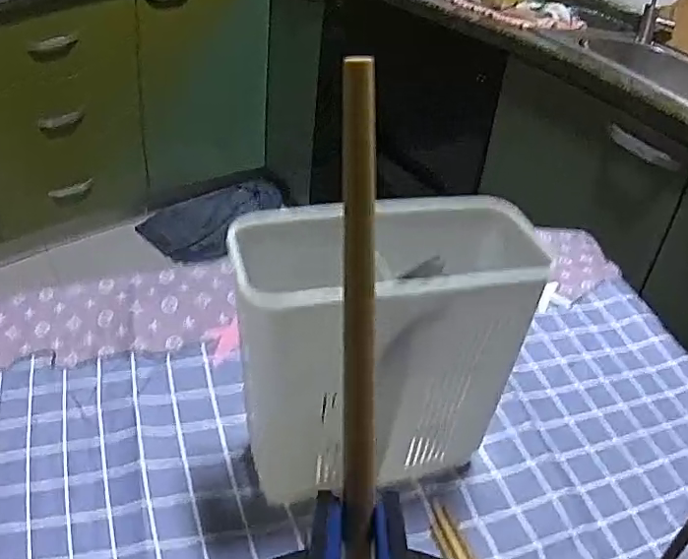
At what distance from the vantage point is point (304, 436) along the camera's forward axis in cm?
29.4

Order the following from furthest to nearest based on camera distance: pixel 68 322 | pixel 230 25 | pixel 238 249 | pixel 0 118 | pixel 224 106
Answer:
1. pixel 224 106
2. pixel 230 25
3. pixel 0 118
4. pixel 68 322
5. pixel 238 249

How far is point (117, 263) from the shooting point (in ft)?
5.614

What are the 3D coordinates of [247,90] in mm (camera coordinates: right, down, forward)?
(-296, -591, 1798)

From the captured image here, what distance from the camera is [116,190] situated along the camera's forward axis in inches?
68.90

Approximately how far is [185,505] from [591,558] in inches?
9.70

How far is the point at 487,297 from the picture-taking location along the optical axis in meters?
0.263

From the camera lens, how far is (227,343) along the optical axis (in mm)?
438

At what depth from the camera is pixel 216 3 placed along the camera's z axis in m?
1.566

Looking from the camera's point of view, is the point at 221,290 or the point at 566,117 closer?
the point at 221,290

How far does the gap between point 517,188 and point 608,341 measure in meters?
0.690

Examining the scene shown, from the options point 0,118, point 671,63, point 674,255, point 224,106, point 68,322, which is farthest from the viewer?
point 224,106

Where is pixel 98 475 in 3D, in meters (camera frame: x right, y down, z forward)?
(-0.152, 0.117, 0.337)

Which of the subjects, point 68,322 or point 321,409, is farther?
point 68,322

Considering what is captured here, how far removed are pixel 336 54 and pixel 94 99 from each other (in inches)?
26.23

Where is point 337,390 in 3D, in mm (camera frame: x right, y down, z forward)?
(-3, 51, 278)

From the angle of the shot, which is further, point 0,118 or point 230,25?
point 230,25

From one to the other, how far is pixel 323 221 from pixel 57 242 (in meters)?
1.690

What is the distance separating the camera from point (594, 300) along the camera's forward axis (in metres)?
0.519

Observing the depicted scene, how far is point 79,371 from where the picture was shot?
40.5 centimetres

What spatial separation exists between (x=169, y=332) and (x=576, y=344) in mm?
323

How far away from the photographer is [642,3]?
1.266 meters

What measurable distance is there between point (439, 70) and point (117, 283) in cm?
91.3
